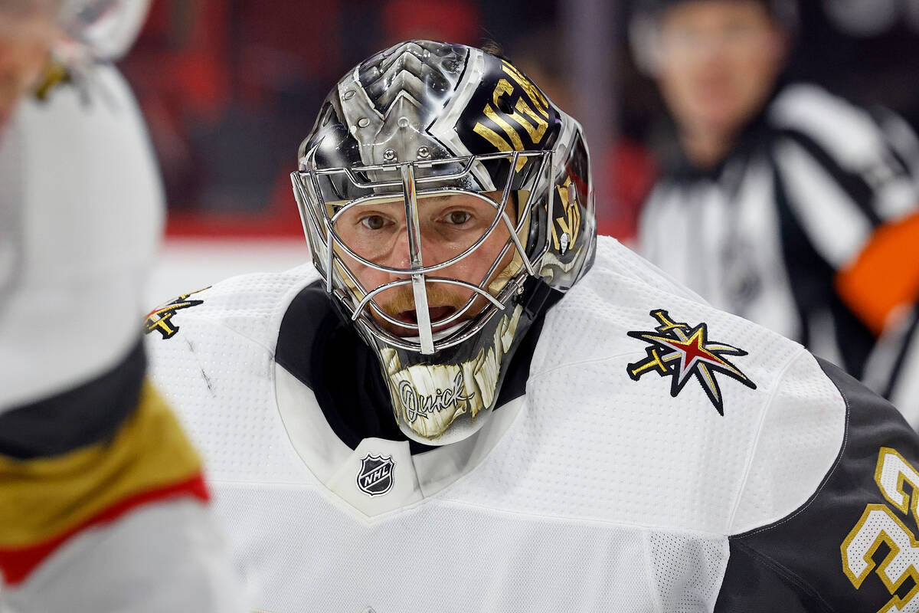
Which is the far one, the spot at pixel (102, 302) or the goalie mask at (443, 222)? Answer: The goalie mask at (443, 222).
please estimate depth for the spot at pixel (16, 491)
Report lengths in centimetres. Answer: 96 centimetres.
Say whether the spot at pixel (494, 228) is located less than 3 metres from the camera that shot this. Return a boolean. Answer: True
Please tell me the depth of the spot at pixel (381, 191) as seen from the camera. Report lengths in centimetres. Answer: 141 centimetres.
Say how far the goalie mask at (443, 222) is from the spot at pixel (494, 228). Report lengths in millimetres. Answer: 41 millimetres.
